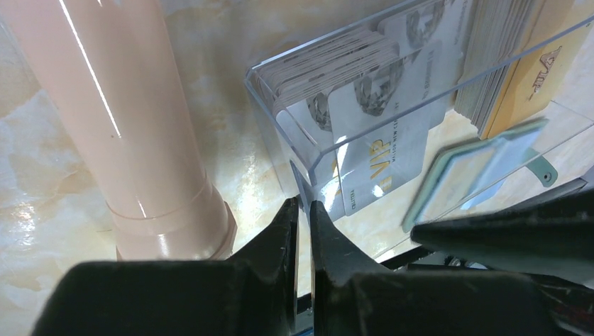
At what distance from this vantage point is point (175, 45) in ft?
0.361

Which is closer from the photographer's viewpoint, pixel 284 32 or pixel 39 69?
pixel 39 69

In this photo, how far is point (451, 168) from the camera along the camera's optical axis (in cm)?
26.2

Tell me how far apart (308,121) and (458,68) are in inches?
4.57

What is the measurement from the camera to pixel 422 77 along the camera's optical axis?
0.166m

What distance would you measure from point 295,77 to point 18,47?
8.5 centimetres

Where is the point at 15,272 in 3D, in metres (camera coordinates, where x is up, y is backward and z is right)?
(-0.048, -0.140, -0.128)

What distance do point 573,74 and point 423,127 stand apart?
0.235 m

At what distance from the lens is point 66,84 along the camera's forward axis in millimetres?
75

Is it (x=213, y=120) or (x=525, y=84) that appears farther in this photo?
(x=525, y=84)

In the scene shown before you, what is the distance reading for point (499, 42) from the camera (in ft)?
0.487

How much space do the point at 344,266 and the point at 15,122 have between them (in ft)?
0.381

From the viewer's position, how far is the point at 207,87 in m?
0.126

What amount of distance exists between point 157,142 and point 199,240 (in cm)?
4.5

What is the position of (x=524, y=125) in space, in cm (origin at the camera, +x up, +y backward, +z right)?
(4.2, -29.0, 22.0)

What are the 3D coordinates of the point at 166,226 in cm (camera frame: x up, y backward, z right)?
(-2.0, -10.7, -4.5)

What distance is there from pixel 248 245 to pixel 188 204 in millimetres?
32

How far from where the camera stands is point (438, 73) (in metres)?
0.170

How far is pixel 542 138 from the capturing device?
13.30 inches

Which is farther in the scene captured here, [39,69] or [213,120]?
[213,120]

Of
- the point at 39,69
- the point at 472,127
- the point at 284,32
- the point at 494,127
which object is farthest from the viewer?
the point at 472,127

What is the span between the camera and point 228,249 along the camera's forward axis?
5.20 inches

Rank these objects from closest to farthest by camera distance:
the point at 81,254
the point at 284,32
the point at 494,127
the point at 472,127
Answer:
the point at 284,32, the point at 81,254, the point at 494,127, the point at 472,127
